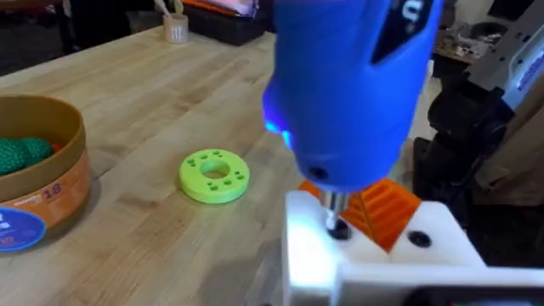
**Question:** Would you say the orange-brown bucket at <59, 184> or the disc at <214, 177> is farther from the camera?
**Answer:** The disc

**Question:** Does pixel <246, 47> fall at a range of less than 20 inches from the camera?
**Answer:** Nope

**Question:** Guess how far the green vegetable at <21, 156> is from the lens. A rough figure will do. Don't use digits.
**Answer:** Ten inches

**Question:** distance from the green vegetable at <21, 156> to the disc at <214, 177>? A rough figure will do. Don't use digits.
**Answer:** Eight inches

